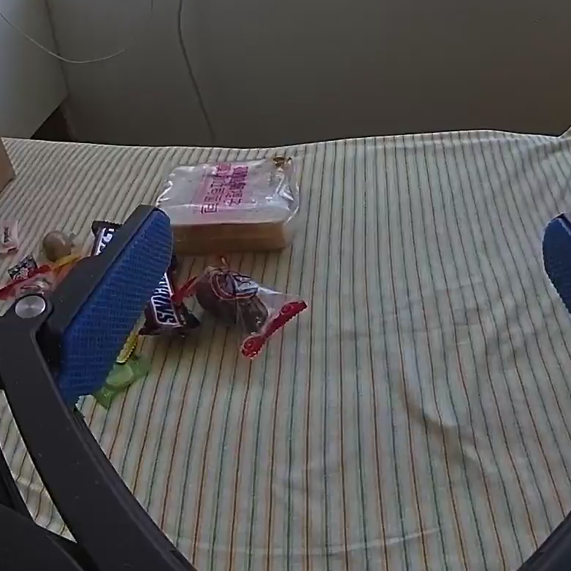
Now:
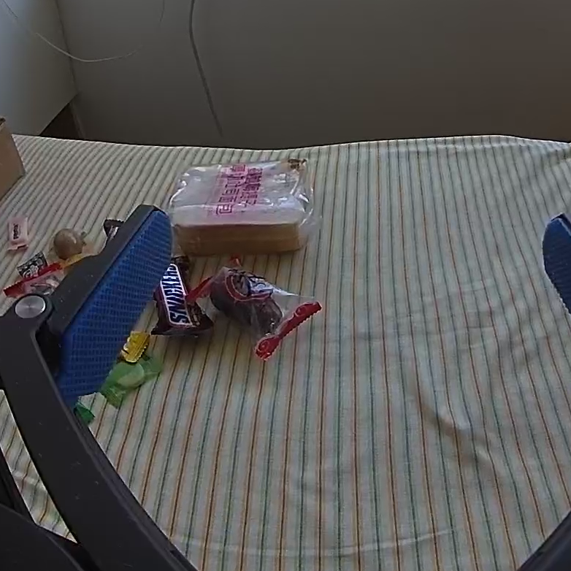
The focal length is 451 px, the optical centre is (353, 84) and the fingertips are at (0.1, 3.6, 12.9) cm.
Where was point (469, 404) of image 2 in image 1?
[456, 402]
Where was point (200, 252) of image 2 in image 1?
[187, 251]
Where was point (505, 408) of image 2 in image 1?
[493, 405]
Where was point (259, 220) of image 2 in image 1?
[244, 218]
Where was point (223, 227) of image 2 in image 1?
[209, 226]
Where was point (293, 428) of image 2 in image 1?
[279, 427]
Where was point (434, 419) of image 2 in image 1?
[420, 417]
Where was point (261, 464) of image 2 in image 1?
[248, 463]
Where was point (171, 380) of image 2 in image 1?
[159, 380]
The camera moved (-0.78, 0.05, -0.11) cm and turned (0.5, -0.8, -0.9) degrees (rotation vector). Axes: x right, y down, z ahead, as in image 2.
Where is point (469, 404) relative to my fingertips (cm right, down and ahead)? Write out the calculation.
Same point in image 1: (456, 402)
Lens distortion: too large to triangulate
Depth by eye: about 20.6 cm
Right of the camera: about 6.8 cm
Down from the camera: about 18.5 cm
From the fingertips = (right, down, depth) - fingertips = (6.8, 18.5, 20.6) - (0.1, 3.6, 12.9) = (6.7, 14.9, 7.7) cm
Between the fingers? no
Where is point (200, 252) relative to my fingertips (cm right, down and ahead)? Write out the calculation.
Same point in image 1: (187, 251)
Lens distortion: too large to triangulate
Depth by eye: about 30.8 cm
Right of the camera: about -11.5 cm
Down from the camera: about 12.6 cm
From the fingertips = (right, down, depth) - fingertips = (-11.5, 12.6, 30.8) - (0.1, 3.6, 12.9) = (-11.6, 9.0, 17.9) cm
Between the fingers? no
